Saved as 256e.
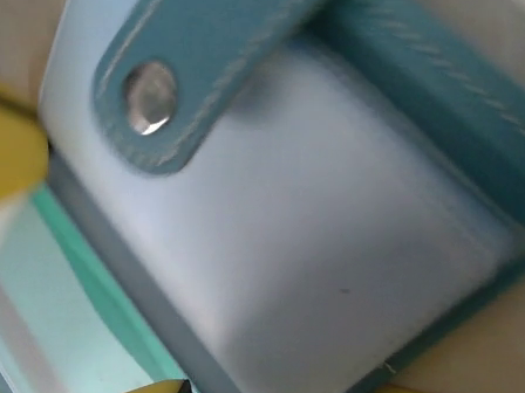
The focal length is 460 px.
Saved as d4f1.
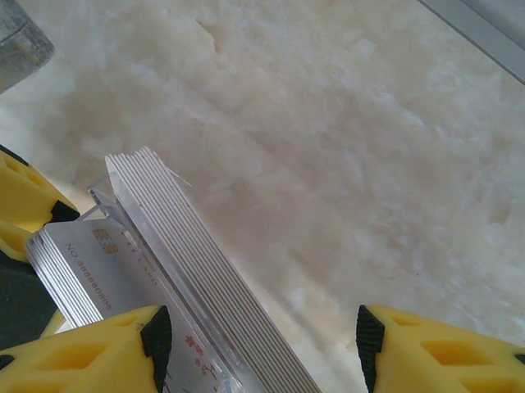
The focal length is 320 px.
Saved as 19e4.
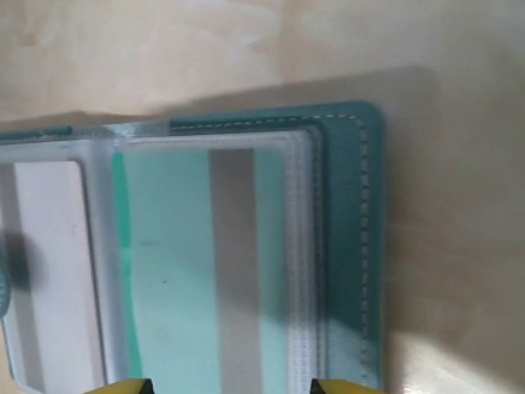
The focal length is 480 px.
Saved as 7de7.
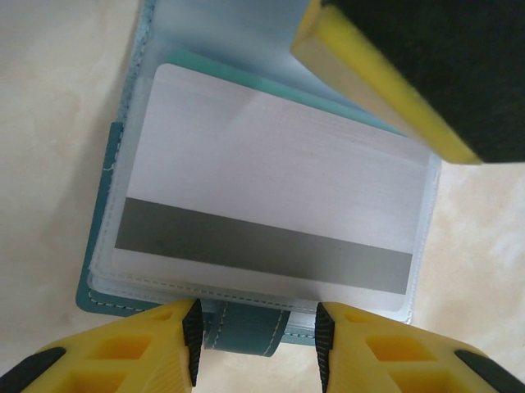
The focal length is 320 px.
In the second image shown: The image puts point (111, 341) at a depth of sixty-nine millimetres.
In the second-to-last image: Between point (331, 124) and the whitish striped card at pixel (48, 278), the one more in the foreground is point (331, 124).
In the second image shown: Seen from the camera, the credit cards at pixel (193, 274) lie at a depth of ninety-two millimetres.
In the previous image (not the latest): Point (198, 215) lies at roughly one hundred sixteen millimetres from the camera.
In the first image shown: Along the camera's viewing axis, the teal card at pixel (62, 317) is one hundred twenty-five millimetres out.
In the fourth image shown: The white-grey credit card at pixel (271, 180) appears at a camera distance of eighty-nine millimetres.
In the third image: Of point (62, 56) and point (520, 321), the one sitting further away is point (62, 56).
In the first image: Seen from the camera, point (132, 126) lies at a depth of seventy-five millimetres.
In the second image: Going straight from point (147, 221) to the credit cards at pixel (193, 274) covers twenty millimetres.
